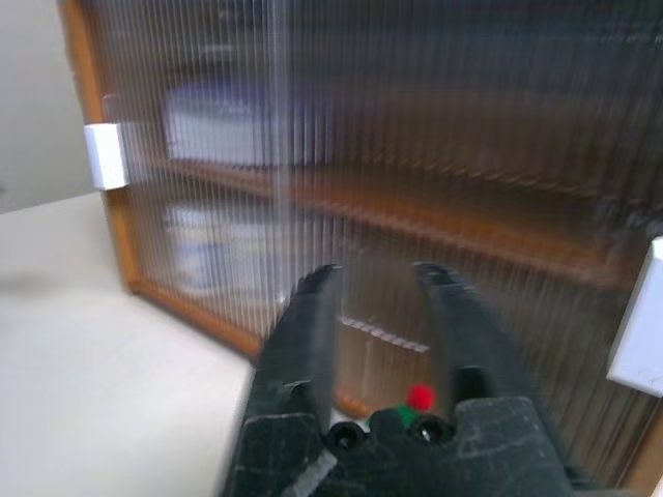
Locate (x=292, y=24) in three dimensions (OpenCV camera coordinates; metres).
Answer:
(-0.020, -0.133, 0.238)

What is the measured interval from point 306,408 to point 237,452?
14mm

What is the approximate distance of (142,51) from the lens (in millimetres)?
312

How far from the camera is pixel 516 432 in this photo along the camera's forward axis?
0.06 meters

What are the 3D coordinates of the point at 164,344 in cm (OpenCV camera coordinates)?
(-14.8, 8.8, 36.6)

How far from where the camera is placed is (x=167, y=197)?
36.4 centimetres

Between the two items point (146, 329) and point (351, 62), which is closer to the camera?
point (351, 62)

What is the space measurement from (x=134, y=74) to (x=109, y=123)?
0.215 ft

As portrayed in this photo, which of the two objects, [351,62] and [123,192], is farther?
[123,192]

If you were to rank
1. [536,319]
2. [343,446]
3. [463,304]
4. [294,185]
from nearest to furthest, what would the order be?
[343,446] < [463,304] < [536,319] < [294,185]

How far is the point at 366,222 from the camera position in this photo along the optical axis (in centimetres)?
25.4

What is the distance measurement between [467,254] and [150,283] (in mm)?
332

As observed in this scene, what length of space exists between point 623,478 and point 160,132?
0.39m

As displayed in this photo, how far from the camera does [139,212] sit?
398 millimetres

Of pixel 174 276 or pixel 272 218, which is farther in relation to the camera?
pixel 174 276

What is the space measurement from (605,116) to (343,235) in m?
0.15

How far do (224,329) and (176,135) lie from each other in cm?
17.4

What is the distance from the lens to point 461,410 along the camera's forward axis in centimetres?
6.3

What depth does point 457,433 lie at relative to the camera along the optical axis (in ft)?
0.20

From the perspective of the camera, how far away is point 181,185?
34.5 centimetres

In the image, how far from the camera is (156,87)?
12.51 inches

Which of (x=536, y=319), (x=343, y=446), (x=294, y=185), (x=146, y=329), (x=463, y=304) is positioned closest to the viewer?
(x=343, y=446)

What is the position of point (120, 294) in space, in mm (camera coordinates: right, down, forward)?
(-224, 51, 437)
